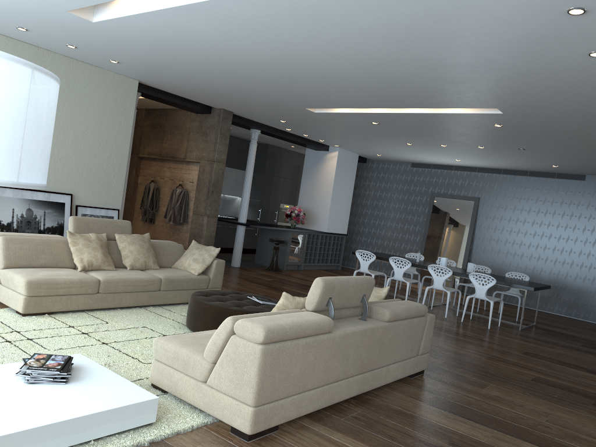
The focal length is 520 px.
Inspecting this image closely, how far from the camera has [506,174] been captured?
11916 mm

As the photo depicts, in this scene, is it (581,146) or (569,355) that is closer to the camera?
(569,355)

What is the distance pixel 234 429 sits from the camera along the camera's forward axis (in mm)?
3140

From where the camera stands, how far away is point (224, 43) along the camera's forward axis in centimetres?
536

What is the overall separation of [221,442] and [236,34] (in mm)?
3692

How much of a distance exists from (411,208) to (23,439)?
1157cm

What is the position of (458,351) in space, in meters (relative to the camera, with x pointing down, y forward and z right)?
(1.54, 6.22, 1.94)

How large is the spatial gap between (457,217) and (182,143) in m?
6.63

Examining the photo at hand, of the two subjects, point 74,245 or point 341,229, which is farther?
point 341,229

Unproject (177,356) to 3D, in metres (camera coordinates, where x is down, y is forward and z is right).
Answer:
(0.89, 3.46, -0.81)

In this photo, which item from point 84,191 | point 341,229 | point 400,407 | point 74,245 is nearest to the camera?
point 400,407

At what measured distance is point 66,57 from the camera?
7.04 metres

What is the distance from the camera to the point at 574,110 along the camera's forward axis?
19.4 ft

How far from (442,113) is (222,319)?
4193mm

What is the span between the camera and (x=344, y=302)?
4045 millimetres

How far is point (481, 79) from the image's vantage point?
5.27 m

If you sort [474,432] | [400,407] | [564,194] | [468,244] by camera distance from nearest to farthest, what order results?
1. [474,432]
2. [400,407]
3. [564,194]
4. [468,244]

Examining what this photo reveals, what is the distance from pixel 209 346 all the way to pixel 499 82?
3993 millimetres

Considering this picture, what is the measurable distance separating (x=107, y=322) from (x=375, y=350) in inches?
106

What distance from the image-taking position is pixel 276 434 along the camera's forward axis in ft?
10.6

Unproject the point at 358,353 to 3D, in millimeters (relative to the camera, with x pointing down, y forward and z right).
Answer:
(989, 3925, 458)

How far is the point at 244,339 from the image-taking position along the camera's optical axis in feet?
10.3

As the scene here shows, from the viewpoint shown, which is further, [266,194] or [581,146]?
[266,194]
